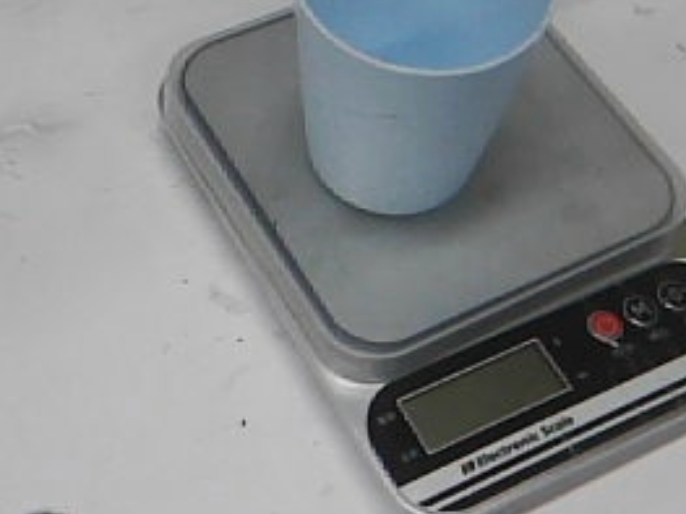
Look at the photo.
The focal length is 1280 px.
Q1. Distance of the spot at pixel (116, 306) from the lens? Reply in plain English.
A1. That's 44.0 centimeters.

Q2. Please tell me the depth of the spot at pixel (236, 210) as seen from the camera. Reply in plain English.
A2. Approximately 43.0 centimeters.

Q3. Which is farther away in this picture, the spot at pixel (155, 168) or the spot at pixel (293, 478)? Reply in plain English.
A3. The spot at pixel (155, 168), it's more distant.

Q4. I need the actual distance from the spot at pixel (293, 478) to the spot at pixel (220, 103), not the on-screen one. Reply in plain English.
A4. Roughly 13.3 centimeters.

